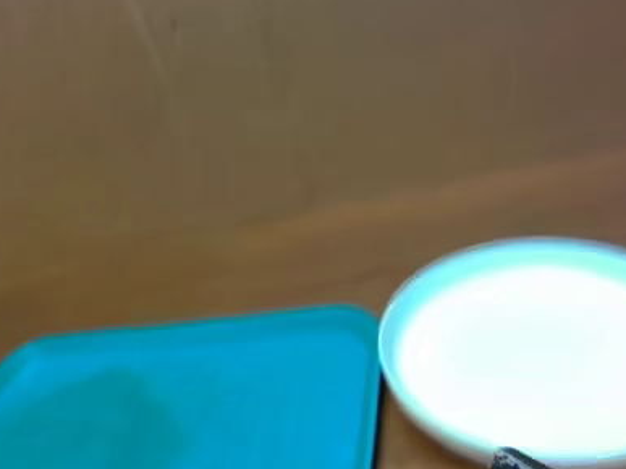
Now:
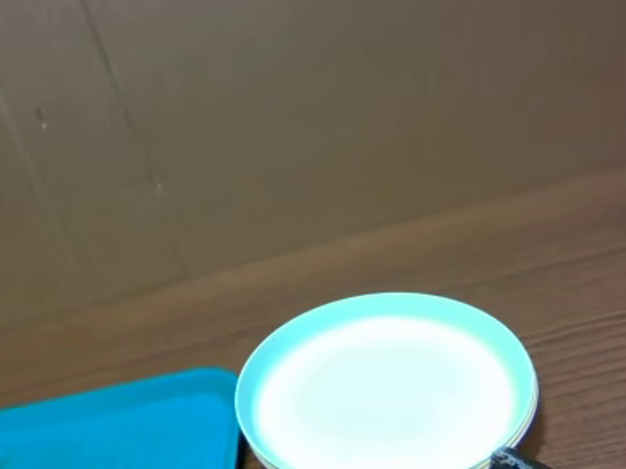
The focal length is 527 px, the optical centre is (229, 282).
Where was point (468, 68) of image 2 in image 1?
out of view
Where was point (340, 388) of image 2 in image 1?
[491, 342]
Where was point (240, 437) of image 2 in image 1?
[381, 379]
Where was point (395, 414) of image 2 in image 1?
[555, 377]
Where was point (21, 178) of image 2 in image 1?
[155, 99]
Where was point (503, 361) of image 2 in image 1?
out of view
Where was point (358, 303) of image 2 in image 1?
[517, 251]
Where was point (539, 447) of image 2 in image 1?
out of view
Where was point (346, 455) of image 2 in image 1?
[498, 414]
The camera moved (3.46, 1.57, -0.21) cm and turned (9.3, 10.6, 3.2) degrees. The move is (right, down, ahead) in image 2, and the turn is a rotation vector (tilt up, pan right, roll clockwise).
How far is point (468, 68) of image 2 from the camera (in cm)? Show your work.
In image 1: out of view, so can't triangulate
Depth ≈ 51.3 cm
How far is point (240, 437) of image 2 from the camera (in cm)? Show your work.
In image 1: (381, 379)
Lens distortion: small
Without the rotation = (381, 379) rotated by (-9.3, -10.6, -3.2) degrees = (291, 460)
Shift in x = 291 − 240 = 51 px
Pixels from centre = 291 − 229 = 62 px
Depth = (focal length × move right − pixels from centre × move ahead) ÷ shift = (527 × 3.46 − 62 × (-0.21)) ÷ 51 = (1823.42 − (-13.02)) ÷ 51 = 1836.44 ÷ 51 = 36.0 cm
